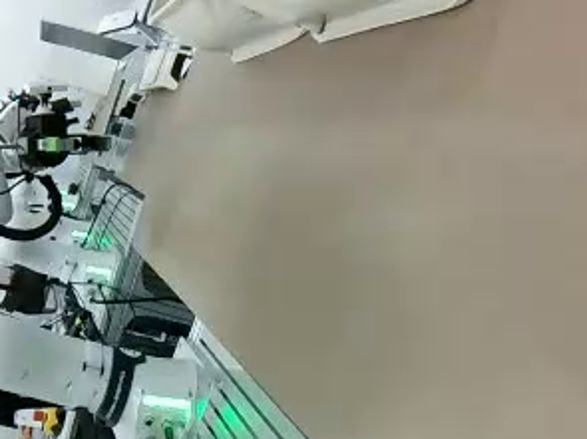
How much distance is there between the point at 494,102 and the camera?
0.418 metres

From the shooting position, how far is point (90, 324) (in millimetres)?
2237

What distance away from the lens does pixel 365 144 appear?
559 millimetres

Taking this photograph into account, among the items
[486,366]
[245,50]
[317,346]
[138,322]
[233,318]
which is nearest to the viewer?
[486,366]

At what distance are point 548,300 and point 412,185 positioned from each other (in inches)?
6.47

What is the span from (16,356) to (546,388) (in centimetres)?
86.7

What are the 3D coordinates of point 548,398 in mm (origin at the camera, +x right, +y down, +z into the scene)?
(116, 78, 305)

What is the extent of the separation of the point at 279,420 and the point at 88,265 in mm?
1659

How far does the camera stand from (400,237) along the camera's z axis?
468 millimetres

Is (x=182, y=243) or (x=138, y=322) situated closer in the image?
(x=182, y=243)

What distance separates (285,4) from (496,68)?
0.854 ft

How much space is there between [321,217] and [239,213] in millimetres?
209

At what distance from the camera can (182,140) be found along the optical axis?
1153 millimetres

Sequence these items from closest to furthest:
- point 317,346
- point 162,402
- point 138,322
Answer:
point 317,346 < point 162,402 < point 138,322

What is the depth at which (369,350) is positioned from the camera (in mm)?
452

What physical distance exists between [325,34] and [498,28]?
0.283 metres

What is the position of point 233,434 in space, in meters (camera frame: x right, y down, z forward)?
(-0.083, 0.296, 0.965)

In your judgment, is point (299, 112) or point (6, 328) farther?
point (6, 328)

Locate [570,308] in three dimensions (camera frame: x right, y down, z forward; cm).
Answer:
(12.7, 3.8, 31.3)

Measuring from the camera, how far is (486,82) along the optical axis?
43.5 cm

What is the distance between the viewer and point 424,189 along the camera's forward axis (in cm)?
45.8

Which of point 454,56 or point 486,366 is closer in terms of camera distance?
point 486,366

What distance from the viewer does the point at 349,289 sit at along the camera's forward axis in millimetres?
506
